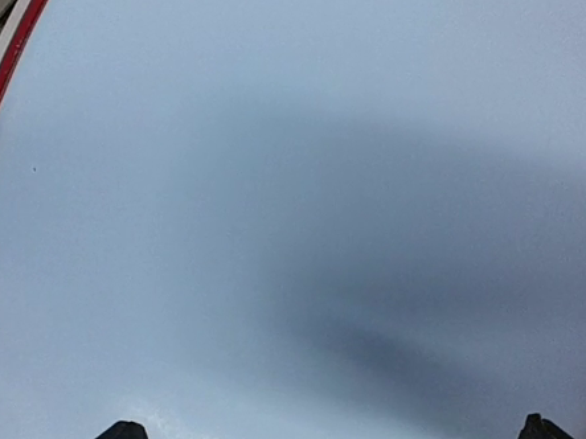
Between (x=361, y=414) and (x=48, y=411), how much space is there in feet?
0.499

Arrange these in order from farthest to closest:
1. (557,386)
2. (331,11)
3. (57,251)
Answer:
(57,251), (331,11), (557,386)

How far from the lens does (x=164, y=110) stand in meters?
0.175

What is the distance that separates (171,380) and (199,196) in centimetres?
7.0

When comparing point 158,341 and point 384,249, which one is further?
point 158,341

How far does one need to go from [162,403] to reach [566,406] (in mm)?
144

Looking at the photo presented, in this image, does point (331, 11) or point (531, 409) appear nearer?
point (531, 409)

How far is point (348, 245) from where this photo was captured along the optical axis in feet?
0.469

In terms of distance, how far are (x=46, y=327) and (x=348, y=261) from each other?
0.478ft

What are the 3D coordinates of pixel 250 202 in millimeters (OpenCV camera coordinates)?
(-15, -6, 156)

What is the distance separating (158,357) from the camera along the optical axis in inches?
6.46

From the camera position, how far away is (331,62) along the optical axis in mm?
152

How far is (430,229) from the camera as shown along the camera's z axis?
0.441ft

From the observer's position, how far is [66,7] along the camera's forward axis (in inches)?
8.22

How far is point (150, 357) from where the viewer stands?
16.5 centimetres

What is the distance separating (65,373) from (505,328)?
0.182 meters

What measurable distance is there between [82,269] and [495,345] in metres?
0.164

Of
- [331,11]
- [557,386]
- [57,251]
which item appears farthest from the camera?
[57,251]

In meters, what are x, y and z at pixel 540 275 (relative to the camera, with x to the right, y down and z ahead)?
(0.074, 0.017, 0.122)

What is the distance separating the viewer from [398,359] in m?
0.135

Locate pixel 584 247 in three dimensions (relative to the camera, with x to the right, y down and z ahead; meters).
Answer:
(0.088, 0.009, 0.118)

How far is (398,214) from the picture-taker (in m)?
0.138
